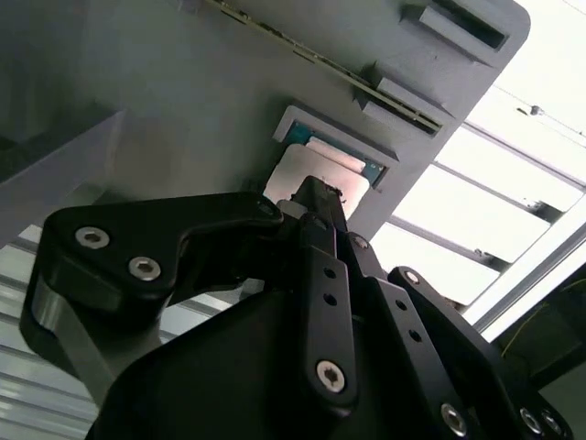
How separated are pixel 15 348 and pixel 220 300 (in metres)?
0.18

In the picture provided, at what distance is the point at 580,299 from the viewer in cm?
125.1

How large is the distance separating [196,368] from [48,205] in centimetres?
11.5

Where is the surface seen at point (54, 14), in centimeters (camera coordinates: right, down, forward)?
(-9.9, -8.5, 15.0)

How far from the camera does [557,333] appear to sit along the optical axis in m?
1.38

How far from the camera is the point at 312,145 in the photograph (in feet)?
0.53

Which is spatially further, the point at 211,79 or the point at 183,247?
the point at 211,79

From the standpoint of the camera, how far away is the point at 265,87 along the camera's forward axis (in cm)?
16.2

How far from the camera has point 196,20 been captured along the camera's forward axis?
0.489 ft

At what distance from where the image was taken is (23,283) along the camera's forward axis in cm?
24.4

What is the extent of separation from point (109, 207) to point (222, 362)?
44 mm

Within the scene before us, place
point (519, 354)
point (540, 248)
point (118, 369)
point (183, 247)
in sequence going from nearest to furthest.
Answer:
1. point (118, 369)
2. point (183, 247)
3. point (540, 248)
4. point (519, 354)

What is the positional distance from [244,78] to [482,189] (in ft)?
0.44

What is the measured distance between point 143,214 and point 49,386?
0.32m

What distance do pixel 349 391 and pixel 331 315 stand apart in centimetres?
1.9

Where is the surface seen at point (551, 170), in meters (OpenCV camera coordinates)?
(0.134, -0.024, 0.184)

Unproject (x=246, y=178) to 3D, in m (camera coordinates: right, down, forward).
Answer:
(-0.023, -0.020, 0.186)

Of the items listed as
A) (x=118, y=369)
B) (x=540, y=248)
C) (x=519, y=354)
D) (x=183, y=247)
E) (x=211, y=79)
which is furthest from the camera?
(x=519, y=354)

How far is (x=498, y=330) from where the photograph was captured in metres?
0.24

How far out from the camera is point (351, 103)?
0.16 meters

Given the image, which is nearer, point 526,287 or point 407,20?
point 407,20

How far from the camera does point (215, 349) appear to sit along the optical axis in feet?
0.22

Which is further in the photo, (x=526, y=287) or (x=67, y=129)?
(x=526, y=287)
